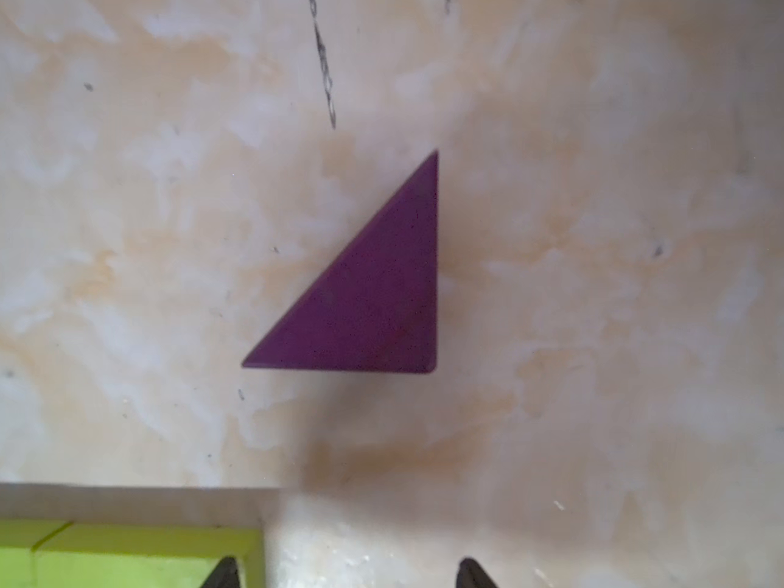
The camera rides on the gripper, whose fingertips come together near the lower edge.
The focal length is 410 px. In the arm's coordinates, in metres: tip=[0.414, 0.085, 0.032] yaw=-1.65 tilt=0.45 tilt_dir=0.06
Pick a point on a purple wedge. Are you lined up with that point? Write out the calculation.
Purple wedge: at (378, 297)
Where the gripper would land: (347, 541)
Gap right in the picture ≈ 0.007 m
Gap up in the picture ≈ 0.062 m
Picture right, in the arm's axes = (cos(yaw), sin(yaw)) = (cos(-1.65), sin(-1.65)) = (-0.079, -0.997)
Picture up, in the arm's axes = (-sin(yaw), cos(yaw)) = (0.997, -0.079)
Move = gap right × picture right + gap up × picture up = 0.007 × (-0.079, -0.997) + 0.062 × (0.997, -0.079) = (0.061, -0.012) m
Goal = tip + move = (0.414, 0.085) + (0.061, -0.012) = (0.475, 0.073) m
Length of the move = √(0.061² + (-0.012)²) = 0.062 m
Lined up (within 0.02 m)? 0.062 ≥ 0.02, so no
